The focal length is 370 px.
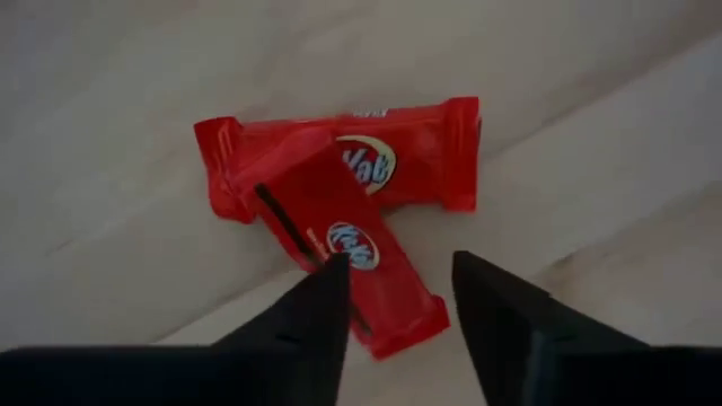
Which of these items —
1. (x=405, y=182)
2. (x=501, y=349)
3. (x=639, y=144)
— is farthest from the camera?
(x=639, y=144)

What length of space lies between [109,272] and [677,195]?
21.8 centimetres

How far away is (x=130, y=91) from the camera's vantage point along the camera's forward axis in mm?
129

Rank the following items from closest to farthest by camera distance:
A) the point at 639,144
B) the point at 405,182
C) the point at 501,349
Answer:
the point at 501,349 < the point at 405,182 < the point at 639,144

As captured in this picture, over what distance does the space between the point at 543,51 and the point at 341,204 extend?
9.2 centimetres

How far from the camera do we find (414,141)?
0.11 meters

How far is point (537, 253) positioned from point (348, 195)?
0.266ft

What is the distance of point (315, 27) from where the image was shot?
0.13 meters

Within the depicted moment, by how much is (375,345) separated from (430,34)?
0.357ft

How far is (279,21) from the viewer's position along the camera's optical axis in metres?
0.13

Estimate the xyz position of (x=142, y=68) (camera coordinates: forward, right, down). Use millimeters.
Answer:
(128, -78, -49)

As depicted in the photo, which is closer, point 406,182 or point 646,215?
point 406,182

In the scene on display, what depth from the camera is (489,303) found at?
0.08 meters

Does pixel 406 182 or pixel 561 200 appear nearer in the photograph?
pixel 406 182

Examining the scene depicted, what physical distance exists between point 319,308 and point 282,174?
1.83 inches

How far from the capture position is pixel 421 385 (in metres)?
0.15

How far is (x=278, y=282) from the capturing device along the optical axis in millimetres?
140

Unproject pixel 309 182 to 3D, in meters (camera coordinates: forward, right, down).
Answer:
(0.105, -0.016, -0.007)

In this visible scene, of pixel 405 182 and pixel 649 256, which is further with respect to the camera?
pixel 649 256

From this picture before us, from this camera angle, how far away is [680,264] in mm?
142

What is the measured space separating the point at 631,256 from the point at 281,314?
140 mm

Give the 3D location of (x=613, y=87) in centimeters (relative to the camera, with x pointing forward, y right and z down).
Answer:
(13.2, 9.1, -4.3)

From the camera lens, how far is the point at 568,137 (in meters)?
0.13
